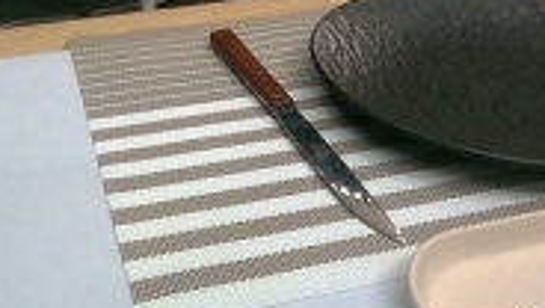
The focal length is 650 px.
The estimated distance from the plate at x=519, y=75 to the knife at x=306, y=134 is 13.8 cm.
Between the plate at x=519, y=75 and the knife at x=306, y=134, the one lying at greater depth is the plate.
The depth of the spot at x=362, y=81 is 36.1 cm.
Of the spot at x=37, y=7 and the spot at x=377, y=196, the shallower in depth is the spot at x=377, y=196.
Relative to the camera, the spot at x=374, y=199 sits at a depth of 29.8 cm.
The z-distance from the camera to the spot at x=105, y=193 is 29.2 cm.
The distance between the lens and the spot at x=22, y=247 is 26.2 cm.
